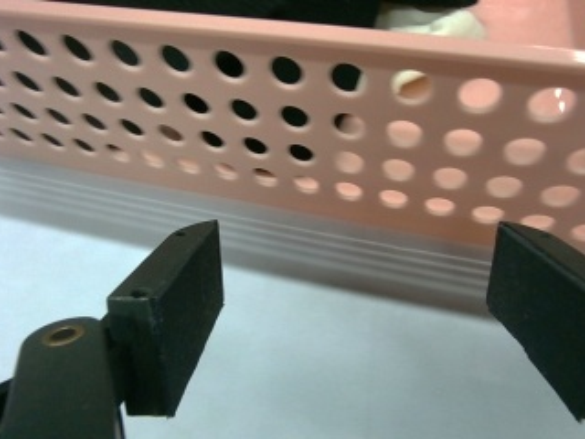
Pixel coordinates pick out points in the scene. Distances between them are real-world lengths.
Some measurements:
The estimated distance from the point at (501, 370) to the point at (284, 390) is 69mm.
The distance separating the point at (390, 357) and the point at (256, 101) is roughly 89mm.
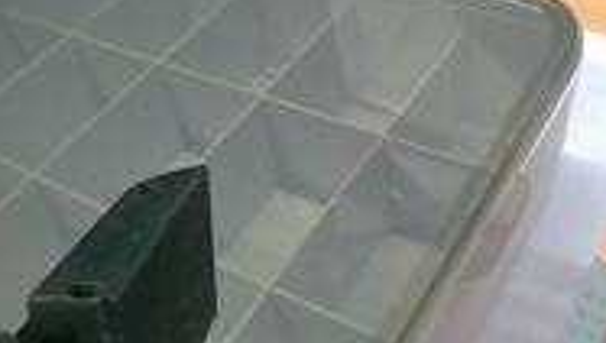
The estimated distance from the point at (89, 215) to the point at (594, 43) is 276mm.
The distance separating the point at (98, 296) and the point at (283, 43) is roughly 276mm.
